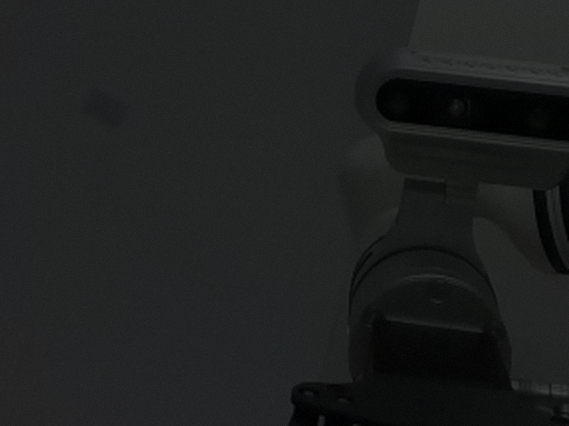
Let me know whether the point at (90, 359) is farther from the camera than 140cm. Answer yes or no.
No
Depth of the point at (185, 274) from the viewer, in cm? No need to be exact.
89cm
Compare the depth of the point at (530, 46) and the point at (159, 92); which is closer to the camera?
The point at (159, 92)
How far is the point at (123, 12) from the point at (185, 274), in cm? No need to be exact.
20cm
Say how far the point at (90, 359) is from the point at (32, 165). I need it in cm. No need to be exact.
15cm
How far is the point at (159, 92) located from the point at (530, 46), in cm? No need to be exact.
79cm
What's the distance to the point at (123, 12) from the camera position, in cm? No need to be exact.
89cm
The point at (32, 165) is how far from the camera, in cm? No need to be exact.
90cm
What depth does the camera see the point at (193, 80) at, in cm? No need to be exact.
89cm
